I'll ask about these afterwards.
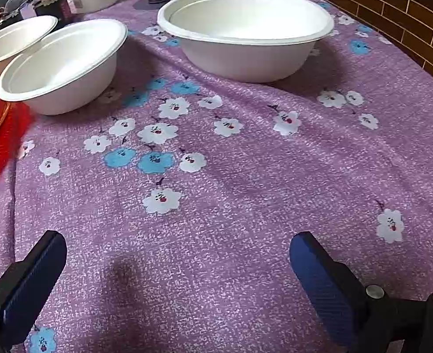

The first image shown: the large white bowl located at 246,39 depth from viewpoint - 15.4 centimetres
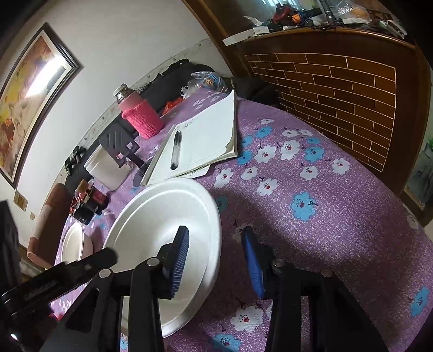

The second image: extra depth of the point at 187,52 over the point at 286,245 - 108.8 centimetres
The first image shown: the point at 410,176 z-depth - 14.8 centimetres
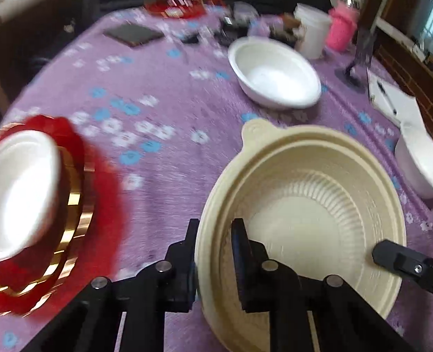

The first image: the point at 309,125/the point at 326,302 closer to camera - The point at 326,302
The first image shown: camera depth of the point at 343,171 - 16.5 centimetres
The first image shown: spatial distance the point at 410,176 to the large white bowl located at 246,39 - 14.1 centimetres
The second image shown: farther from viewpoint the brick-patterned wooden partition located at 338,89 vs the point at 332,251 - The brick-patterned wooden partition located at 338,89
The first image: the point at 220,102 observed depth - 20.9 centimetres
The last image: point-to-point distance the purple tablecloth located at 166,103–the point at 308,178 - 19.5 centimetres
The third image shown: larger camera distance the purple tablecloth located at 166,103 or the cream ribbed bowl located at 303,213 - The purple tablecloth
